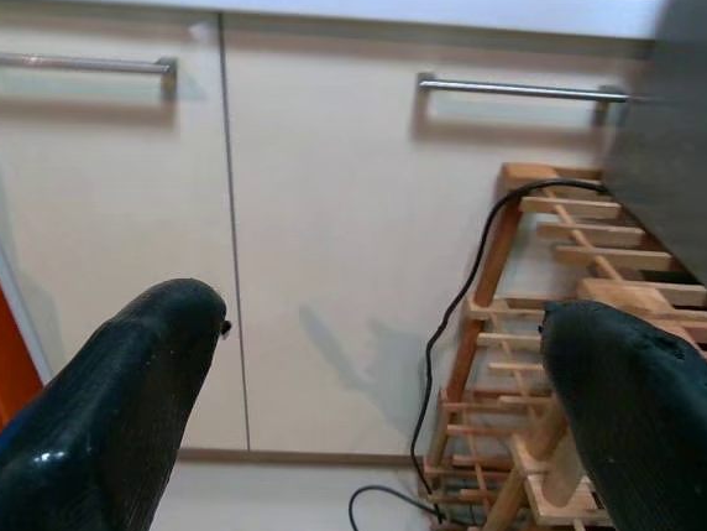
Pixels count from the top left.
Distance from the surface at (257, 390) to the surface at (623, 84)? ~23.9 inches
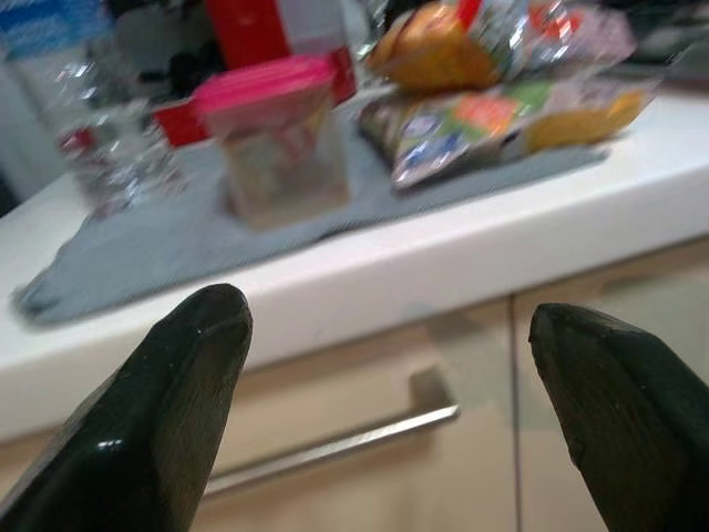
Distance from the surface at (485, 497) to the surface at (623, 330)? ~10.6 inches
